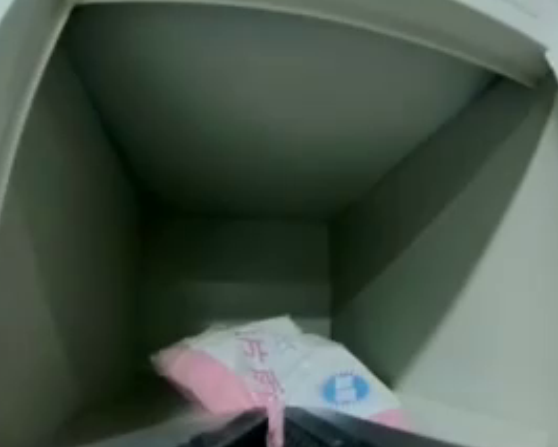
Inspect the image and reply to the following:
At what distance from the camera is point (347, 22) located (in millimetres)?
129

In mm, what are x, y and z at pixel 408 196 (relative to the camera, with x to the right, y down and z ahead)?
(129, -29, 306)

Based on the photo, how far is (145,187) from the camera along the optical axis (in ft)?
1.18

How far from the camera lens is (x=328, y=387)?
13.0cm

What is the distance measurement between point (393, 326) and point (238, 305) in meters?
0.23

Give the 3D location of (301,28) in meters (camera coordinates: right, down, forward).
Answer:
(0.012, -0.102, 0.152)

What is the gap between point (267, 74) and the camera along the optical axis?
18.7 centimetres

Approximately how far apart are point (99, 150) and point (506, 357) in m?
0.34

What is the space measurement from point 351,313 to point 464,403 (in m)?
0.22

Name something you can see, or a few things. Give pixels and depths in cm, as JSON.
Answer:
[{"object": "packet", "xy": [280, 366], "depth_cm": 13.5}]

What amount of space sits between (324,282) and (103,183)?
34.8 cm

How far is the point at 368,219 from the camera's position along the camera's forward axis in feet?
1.26

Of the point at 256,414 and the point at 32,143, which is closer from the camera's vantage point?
the point at 256,414

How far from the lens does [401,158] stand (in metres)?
0.31

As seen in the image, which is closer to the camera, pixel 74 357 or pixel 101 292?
pixel 74 357

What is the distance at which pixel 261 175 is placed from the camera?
1.071ft

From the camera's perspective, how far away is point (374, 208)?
0.37 meters

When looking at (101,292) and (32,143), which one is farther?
(101,292)
